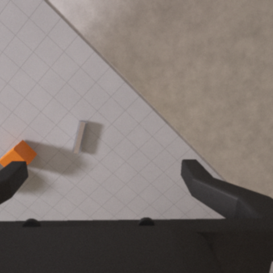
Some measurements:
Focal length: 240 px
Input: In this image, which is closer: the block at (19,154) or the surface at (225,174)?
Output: The block at (19,154).
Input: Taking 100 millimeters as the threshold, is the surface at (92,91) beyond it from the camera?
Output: Yes.
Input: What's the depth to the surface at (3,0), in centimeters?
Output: 19.0 centimeters.
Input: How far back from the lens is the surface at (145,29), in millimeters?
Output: 1010 millimeters.
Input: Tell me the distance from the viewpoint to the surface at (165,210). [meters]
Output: 0.269 meters.
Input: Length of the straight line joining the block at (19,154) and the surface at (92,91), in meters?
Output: 0.089 meters.
